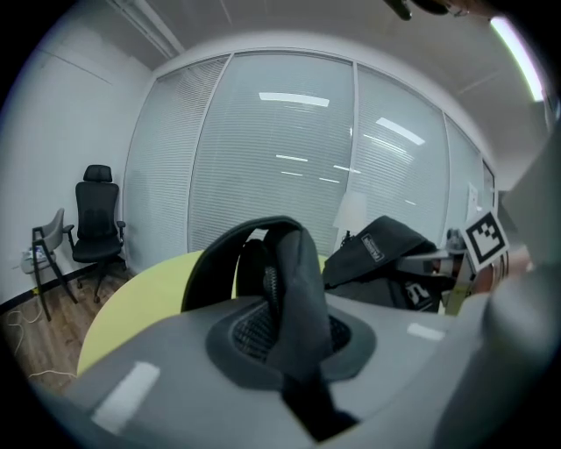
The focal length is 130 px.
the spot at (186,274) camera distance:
16.0 in
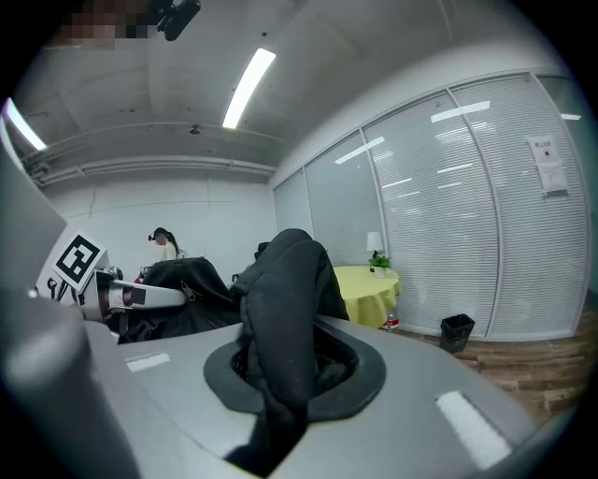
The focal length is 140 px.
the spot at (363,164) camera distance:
59.1 in
